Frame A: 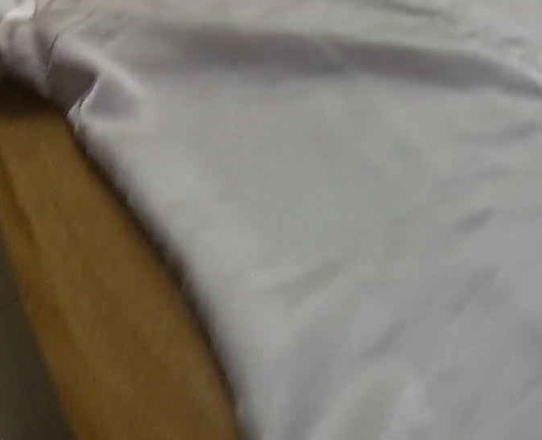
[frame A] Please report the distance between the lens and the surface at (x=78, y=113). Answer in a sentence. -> The surface at (x=78, y=113) sits 32.6 centimeters from the camera.
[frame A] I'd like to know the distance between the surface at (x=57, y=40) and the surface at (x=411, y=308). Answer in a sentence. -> A string stretched from the surface at (x=57, y=40) to the surface at (x=411, y=308) would measure 26.9 centimeters.
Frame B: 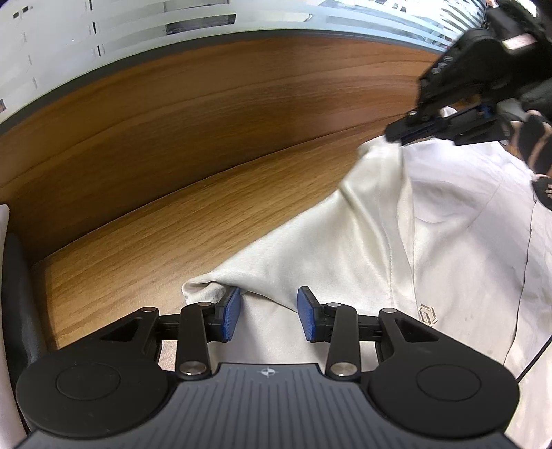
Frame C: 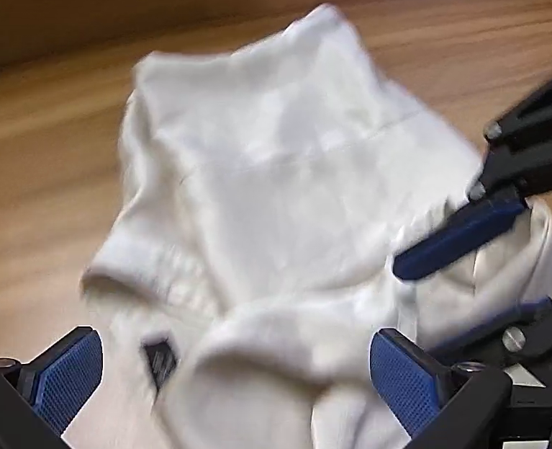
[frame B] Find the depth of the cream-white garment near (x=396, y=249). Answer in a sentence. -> The estimated depth of the cream-white garment near (x=396, y=249) from the camera is 17.4 centimeters.
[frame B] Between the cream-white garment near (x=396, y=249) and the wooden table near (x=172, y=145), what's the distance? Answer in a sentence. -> The actual distance between the cream-white garment near (x=396, y=249) and the wooden table near (x=172, y=145) is close to 20.7 centimeters.
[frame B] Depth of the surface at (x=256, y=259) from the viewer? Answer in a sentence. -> The surface at (x=256, y=259) lies at roughly 16.3 centimeters from the camera.
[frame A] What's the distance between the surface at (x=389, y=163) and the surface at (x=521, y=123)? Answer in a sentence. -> From the surface at (x=389, y=163) to the surface at (x=521, y=123) it is 8.1 centimeters.
